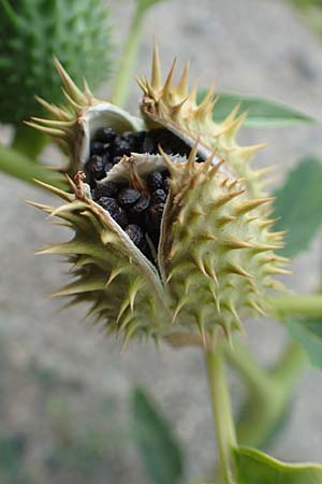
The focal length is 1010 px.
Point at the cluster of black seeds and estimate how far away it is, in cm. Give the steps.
Position in the image: (128, 197)
Opposite edges: (125, 132), (150, 259)
Apparent size = √((150 − 125)² + (259 − 132)²) = 129 px
Actual size ≈ 2.2 cm
Depth = focal length × actual size / apparent size = 1010 × 2.2 / 129 = 17.2 cm
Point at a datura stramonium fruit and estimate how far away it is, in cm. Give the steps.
Position in the image: (161, 213)
Opposite edges: (58, 62), (215, 329)
Apparent size = √((215 − 58)² + (329 − 62)²) = 310 px
Actual size ≈ 5.4 cm
Depth = focal length × actual size / apparent size = 1010 × 5.4 / 310 = 17.6 cm
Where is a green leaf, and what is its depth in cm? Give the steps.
Position in the image: (258, 111)
Opposite edges: (199, 100), (316, 122)
Apparent size = √((316 − 199)² + (122 − 100)²) = 119 px
Actual size ≈ 2.5 cm
Depth = focal length × actual size / apparent size = 1010 × 2.5 / 119 = 21.2 cm
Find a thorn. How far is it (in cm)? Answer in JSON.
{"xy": [156, 69], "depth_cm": 17.7}
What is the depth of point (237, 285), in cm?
18.1
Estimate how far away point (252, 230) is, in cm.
18.0
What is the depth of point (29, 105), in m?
0.216
